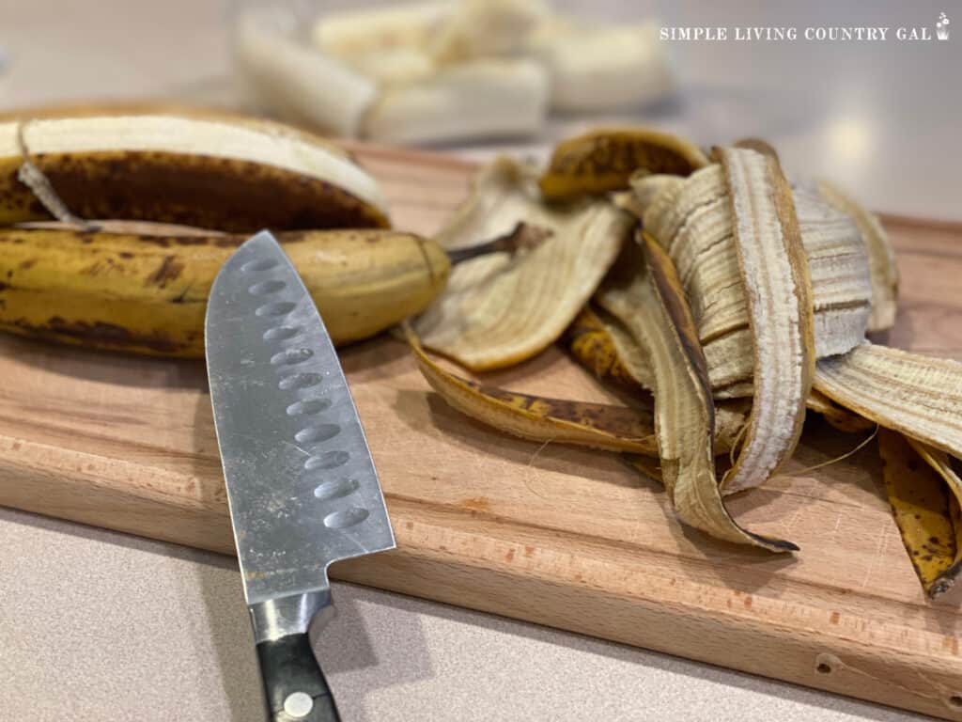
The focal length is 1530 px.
Prompt: how wide would u say the banana peel @ (522, 281) is
(in meters) Digits only.
Response: 0.06

Prompt: bigger one? the banana stem @ (504, 243) vs the banana @ (462, 104)
Response: banana

Prompt: Estimate the distance that separates the banana @ (462, 104) and the banana peel @ (522, 281). (in meters) Digits only.
Response: 0.30

Prompt: Depth reading at the banana stem @ (504, 243), in meters? Digits only.
Response: 0.64

